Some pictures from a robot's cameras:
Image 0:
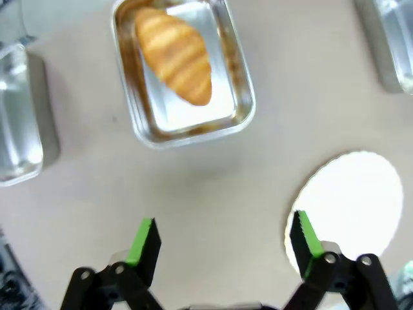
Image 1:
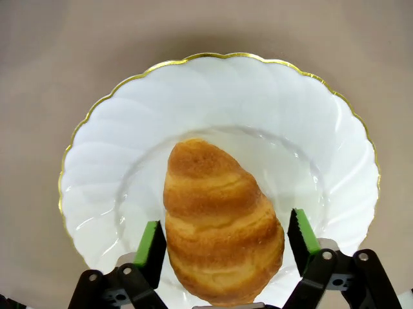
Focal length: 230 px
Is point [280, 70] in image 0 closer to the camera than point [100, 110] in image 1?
No
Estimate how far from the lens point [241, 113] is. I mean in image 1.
11.6 cm
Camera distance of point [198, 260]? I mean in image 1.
10.8 cm
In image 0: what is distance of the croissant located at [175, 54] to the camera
23.3 cm
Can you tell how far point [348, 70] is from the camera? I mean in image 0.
27.8 cm
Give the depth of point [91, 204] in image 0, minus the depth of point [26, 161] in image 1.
16.7 cm
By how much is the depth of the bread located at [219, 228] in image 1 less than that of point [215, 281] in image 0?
22.2 cm
